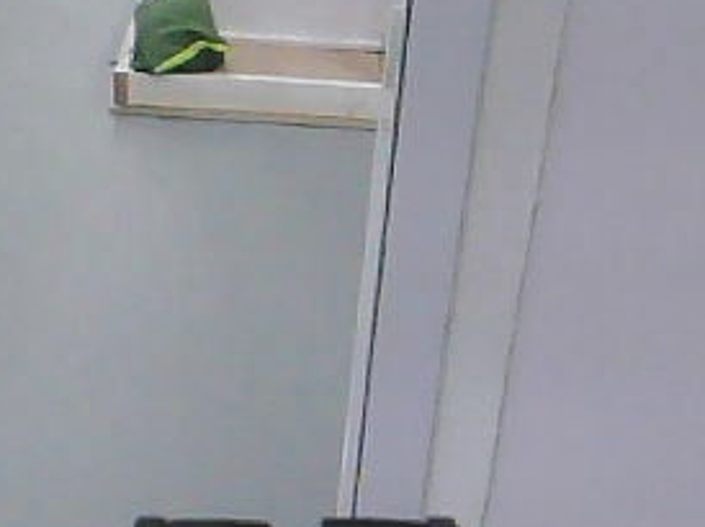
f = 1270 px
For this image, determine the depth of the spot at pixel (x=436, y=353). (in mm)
around 570 millimetres
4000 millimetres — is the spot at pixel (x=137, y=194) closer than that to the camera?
yes
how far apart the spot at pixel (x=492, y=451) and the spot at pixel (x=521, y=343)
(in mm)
around 59 millimetres
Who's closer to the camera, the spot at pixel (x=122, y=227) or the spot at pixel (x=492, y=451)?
the spot at pixel (x=492, y=451)
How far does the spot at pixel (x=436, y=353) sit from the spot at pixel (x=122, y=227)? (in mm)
around 1728 millimetres
